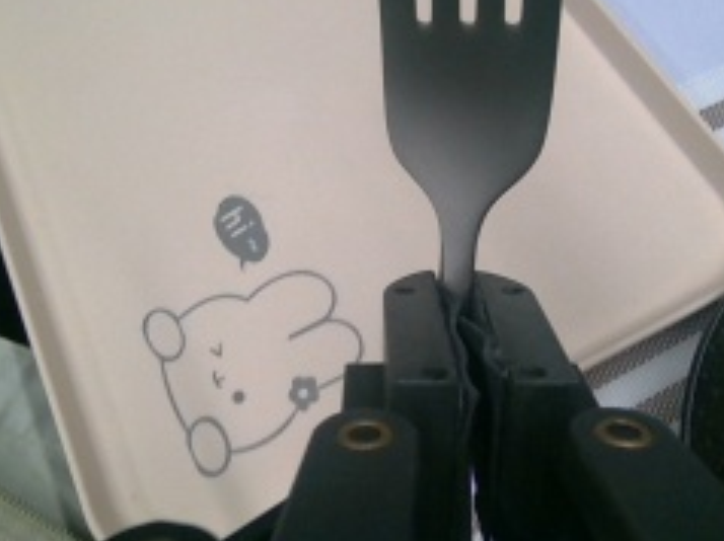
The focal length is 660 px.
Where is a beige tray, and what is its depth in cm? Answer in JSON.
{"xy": [208, 205], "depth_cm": 27.1}
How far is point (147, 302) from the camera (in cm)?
25.6
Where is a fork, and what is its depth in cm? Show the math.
Pixel: (469, 71)
Edge pixels: (387, 110), (549, 110)
Size in pixels = 549 - 387 = 162 px
Actual size ~ 2.4 cm
Distance = focal length * actual size / size in pixels = 660 * 2.4 / 162 = 9.8 cm
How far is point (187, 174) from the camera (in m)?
0.276
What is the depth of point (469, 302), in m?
0.103
